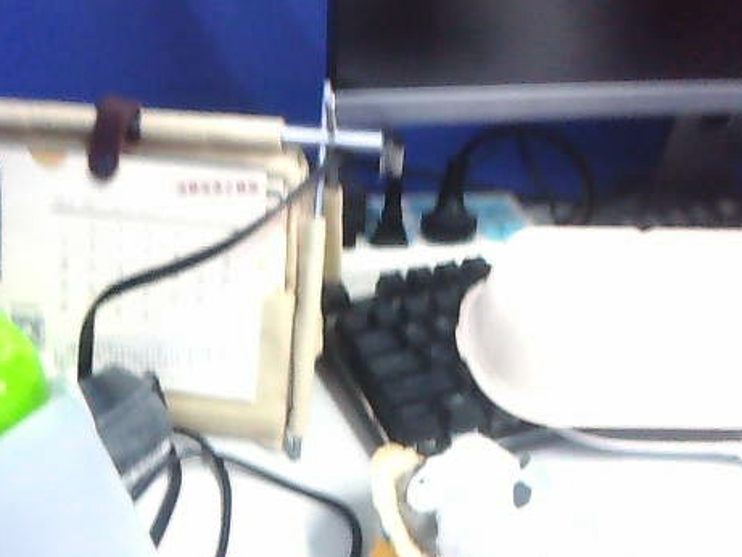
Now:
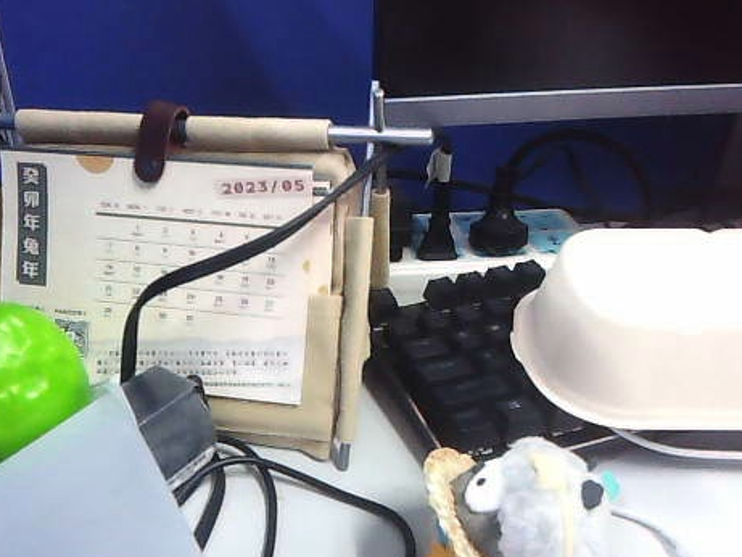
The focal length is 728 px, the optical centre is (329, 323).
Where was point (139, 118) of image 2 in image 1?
[92, 117]
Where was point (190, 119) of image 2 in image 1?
[144, 119]
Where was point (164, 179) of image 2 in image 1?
[119, 178]
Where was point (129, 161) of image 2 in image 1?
[83, 159]
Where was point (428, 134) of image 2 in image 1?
[378, 140]
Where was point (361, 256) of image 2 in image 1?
[313, 258]
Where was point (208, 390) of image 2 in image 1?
[164, 385]
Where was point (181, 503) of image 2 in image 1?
[137, 498]
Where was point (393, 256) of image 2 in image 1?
[347, 243]
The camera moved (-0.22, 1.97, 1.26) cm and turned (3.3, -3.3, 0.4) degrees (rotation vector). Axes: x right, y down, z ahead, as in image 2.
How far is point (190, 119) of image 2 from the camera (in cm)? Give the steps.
In image 1: (144, 119)
Lens distortion: small
Without the rotation = (144, 119) rotated by (-3.3, 3.3, -0.4) degrees = (189, 167)
Disparity in y = 167 - 119 = 48 px
Pixels from centre = 167 - 323 = -156 px
Depth = (focal length · move down - pixels from centre · move ahead) / disparity = (728 · 1.97 - (-156) · 1.26) / 48 = (1434.16 - (-196.56)) / 48 = 1630.72 / 48 = 34.0 cm
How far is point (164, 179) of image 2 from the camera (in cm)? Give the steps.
In image 1: (119, 178)
Lens distortion: small
Without the rotation = (119, 178) rotated by (-3.3, 3.3, -0.4) degrees = (165, 224)
Disparity in y = 224 - 179 = 45 px
Pixels from centre = 224 - 323 = -99 px
Depth = (focal length · move down - pixels from centre · move ahead) / disparity = (728 · 1.97 - (-99) · 1.26) / 45 = (1434.16 - (-124.74)) / 45 = 1558.9 / 45 = 34.6 cm
